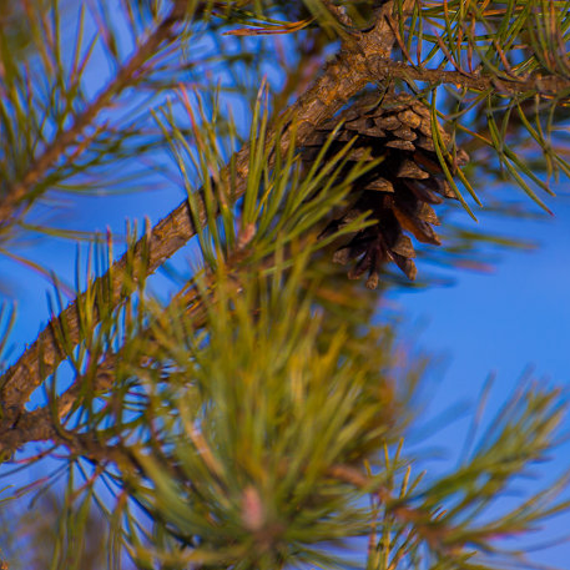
depth check: pixel (256, 480) beyond pixel (430, 40)?
[A] Yes [B] No
-> B
Guess how far the pine cone is from the lens.
[A] 25.4 cm [B] 15.0 cm
-> A
Taking depth into account, what's the distance between pixel (222, 180) and the pine cone located at (389, 183)?
[A] 4.1 cm [B] 1.9 cm [C] 0.9 cm
-> A
